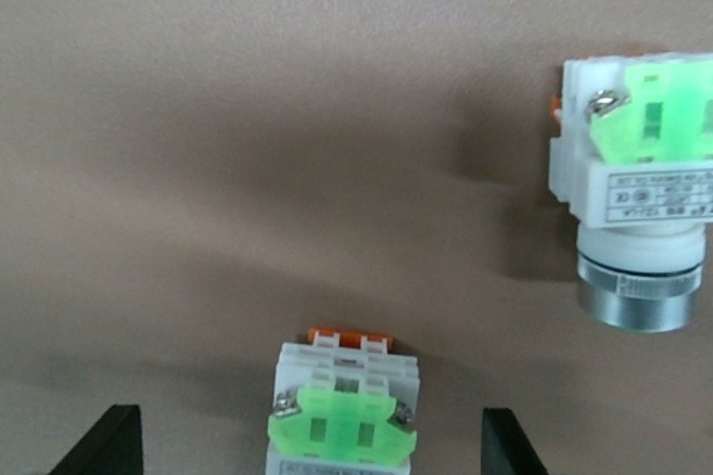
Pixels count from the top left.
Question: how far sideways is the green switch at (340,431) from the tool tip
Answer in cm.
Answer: right 0.8 centimeters

